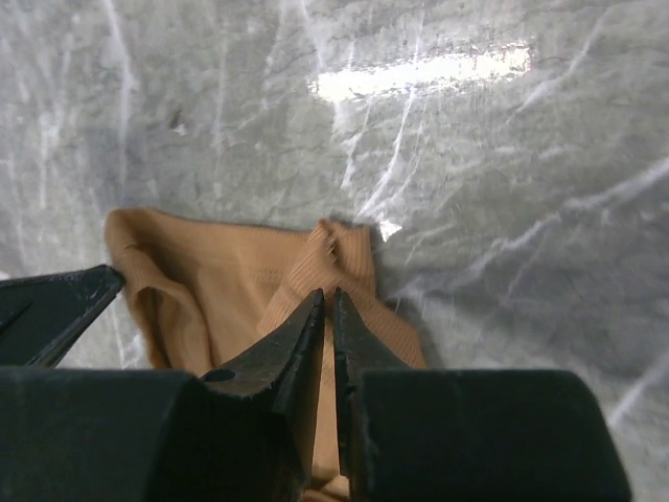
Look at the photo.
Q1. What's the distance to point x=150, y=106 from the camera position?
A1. 204 millimetres

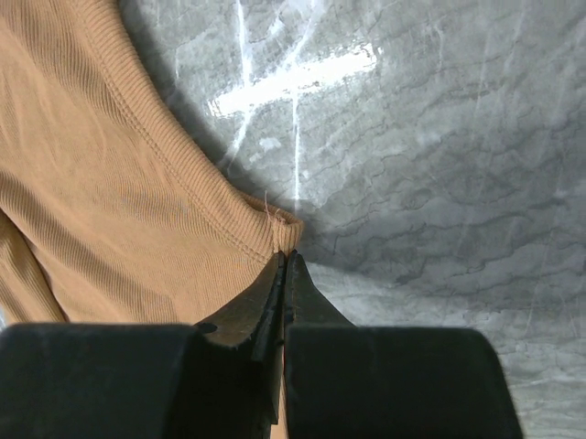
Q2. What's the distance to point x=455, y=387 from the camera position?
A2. 30 millimetres

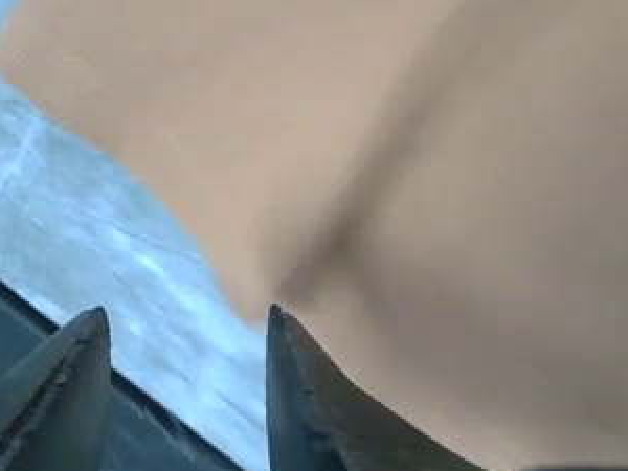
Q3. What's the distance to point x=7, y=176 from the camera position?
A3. 227 millimetres

